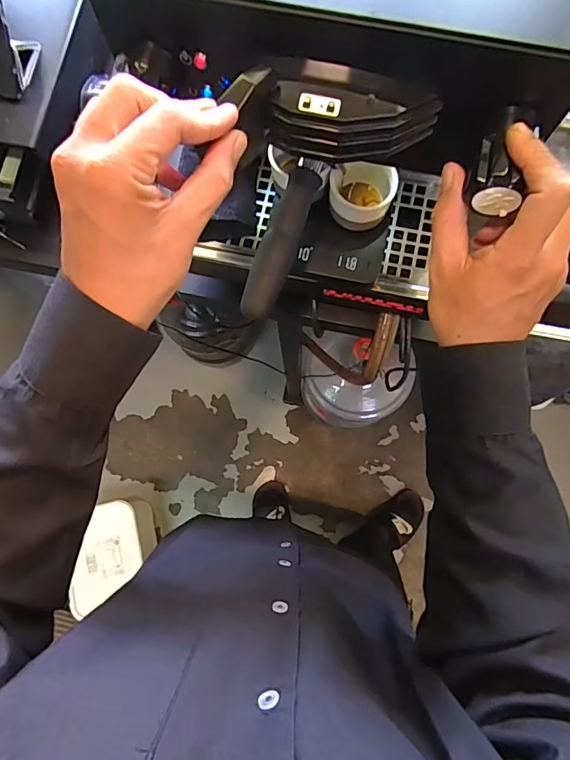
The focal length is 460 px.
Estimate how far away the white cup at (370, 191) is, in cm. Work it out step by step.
Edge pixels: (328, 190), (397, 190)
True size ≈ 7.0 cm
Size in the image = 397 − 328 = 69 px
Depth = focal length × true size / size in the image = 460 × 7.0 / 69 = 46.7 cm
